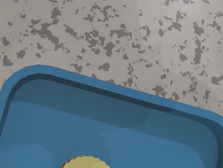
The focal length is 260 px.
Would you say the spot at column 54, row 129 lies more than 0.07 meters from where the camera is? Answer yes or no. yes
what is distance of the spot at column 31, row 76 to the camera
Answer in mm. 142 millimeters
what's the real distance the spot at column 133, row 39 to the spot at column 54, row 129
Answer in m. 0.078 meters
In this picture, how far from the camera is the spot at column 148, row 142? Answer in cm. 16.0 centimeters
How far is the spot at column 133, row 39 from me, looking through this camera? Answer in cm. 17.6 centimeters
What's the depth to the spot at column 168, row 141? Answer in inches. 6.4 inches
